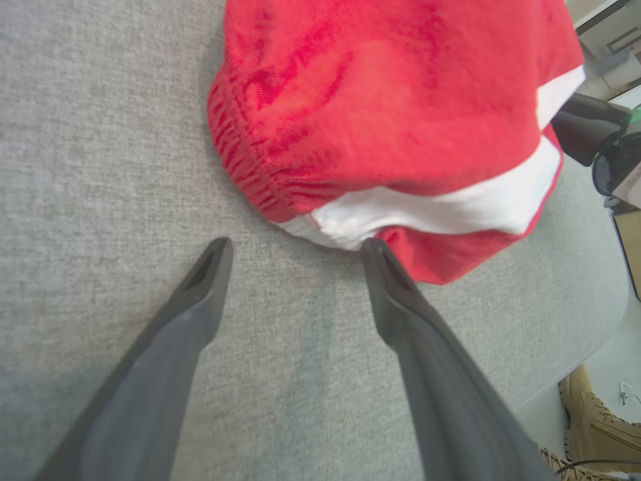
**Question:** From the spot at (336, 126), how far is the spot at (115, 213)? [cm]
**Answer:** 6.1 centimetres

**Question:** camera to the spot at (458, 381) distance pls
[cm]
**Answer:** 6.6 centimetres

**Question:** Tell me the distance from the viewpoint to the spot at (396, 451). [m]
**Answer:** 0.134 metres

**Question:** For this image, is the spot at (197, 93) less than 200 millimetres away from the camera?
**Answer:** yep

